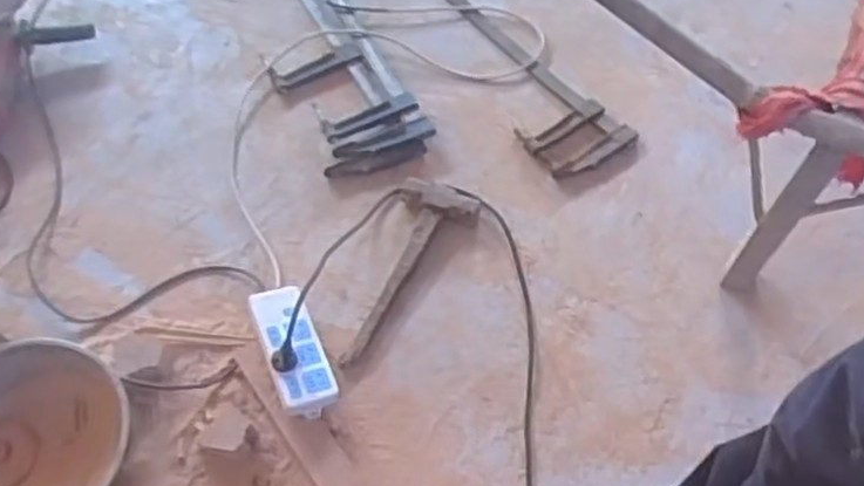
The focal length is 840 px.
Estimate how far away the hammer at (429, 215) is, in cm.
129.1
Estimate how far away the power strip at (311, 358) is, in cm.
118.9
